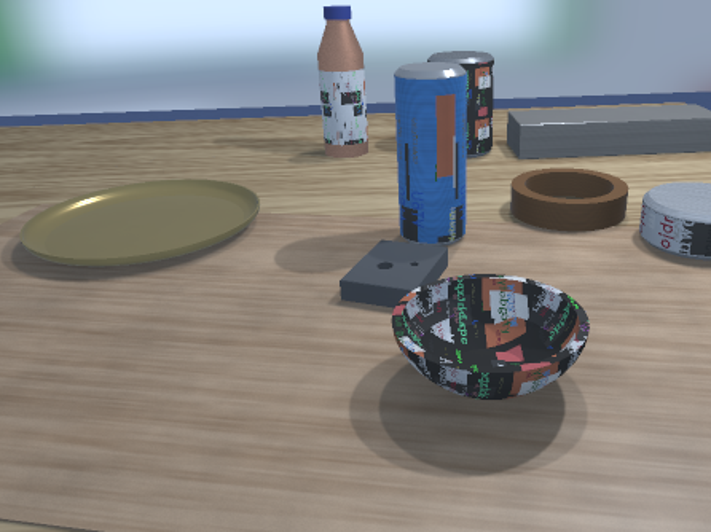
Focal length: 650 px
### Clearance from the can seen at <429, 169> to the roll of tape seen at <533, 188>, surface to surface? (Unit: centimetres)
5

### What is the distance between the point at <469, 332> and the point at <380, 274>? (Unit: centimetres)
9

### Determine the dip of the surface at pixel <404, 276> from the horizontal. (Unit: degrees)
0

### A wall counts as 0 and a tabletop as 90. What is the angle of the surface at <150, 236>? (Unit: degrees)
90

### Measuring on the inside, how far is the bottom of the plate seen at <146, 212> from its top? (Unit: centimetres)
1

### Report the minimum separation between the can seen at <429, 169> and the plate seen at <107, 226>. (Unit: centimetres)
12

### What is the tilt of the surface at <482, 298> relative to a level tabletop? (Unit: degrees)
61

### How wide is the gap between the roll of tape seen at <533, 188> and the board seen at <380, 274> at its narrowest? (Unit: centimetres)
11

